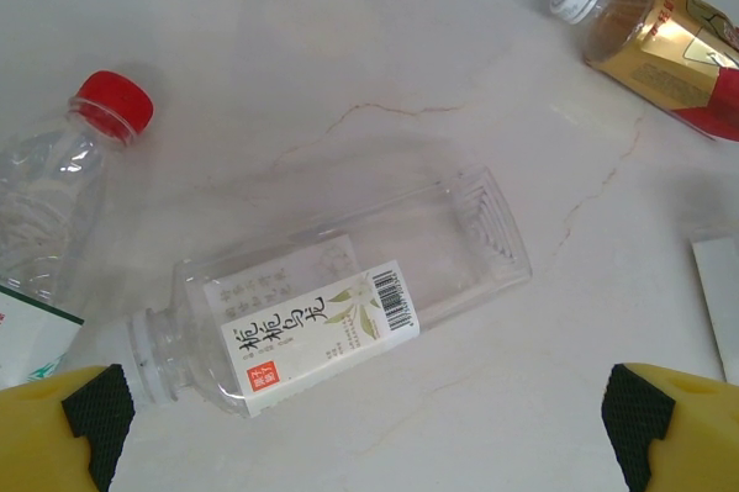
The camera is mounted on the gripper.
**Which way, left or right in the camera view, would the white-labelled bottle at x=332, y=308 need to slide to close the horizontal gap with the red-capped bottle at x=38, y=195?
[A] right
[B] left**
[B]

**Keeping the white-labelled bottle at x=332, y=308 visible while masking the red-capped bottle at x=38, y=195, from which side of the image should a card slide in: right or left?
[A] right
[B] left**
[B]

